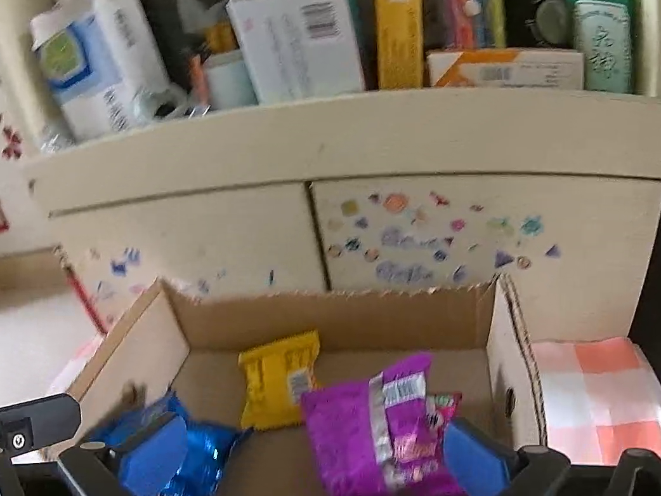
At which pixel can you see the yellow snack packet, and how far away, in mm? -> column 278, row 387, 347mm
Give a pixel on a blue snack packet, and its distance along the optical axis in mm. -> column 202, row 456, 285mm
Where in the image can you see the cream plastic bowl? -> There isn't a cream plastic bowl in this view.
